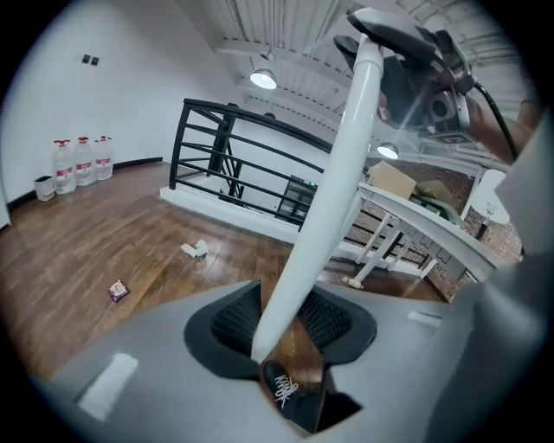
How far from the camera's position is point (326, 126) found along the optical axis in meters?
5.062

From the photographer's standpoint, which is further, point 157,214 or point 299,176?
point 299,176

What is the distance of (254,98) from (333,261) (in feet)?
22.317

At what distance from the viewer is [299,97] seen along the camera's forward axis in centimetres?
331.0

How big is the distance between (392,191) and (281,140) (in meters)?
5.911

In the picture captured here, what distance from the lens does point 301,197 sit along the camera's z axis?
6901 mm

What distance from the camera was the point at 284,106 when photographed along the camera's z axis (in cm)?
465.6

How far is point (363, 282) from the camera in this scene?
1111 mm

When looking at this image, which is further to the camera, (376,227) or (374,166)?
(376,227)

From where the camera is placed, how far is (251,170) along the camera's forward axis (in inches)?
228.54

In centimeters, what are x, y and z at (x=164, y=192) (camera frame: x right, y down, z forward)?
(-116.3, -25.8, 108.1)

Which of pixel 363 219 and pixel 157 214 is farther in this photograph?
pixel 363 219

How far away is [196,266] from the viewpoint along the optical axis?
0.678 metres

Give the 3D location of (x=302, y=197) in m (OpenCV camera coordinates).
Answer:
(1.350, -1.081, 6.919)

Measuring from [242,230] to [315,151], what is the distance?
19.108 feet

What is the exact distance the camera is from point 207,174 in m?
1.880

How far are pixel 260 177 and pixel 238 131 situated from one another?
2388mm
